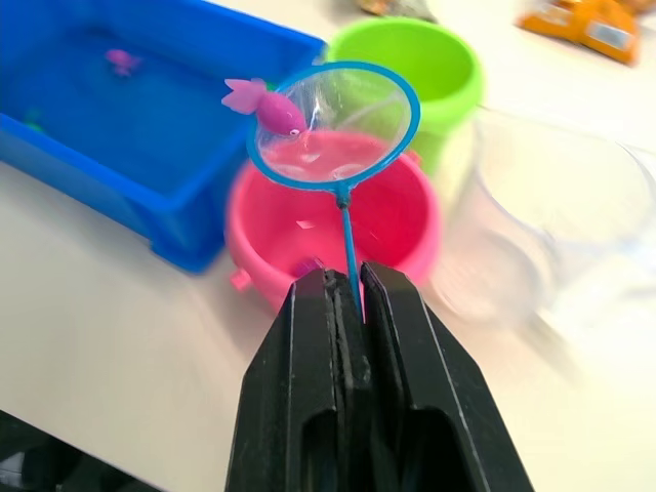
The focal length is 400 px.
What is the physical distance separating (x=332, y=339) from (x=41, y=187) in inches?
14.39

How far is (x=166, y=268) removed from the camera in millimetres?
298

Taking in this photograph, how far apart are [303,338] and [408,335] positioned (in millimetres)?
17

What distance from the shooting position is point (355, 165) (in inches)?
6.66

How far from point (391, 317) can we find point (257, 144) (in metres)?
0.127

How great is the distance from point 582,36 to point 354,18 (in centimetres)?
28.2

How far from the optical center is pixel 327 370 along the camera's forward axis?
0.193 ft

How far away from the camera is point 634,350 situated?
28.0 cm

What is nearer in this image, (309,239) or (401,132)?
(401,132)

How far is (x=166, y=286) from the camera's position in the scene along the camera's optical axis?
0.291 m

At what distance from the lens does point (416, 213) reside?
23.0cm

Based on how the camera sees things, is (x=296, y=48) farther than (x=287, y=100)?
Yes

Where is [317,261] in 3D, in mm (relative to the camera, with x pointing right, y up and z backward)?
(-7, -13, -280)

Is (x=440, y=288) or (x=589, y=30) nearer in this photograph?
(x=440, y=288)

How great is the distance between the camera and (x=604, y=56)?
0.492m

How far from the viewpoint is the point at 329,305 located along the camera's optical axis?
0.236ft

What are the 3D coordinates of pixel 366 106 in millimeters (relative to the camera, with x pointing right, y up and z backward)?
(17, 61, -181)
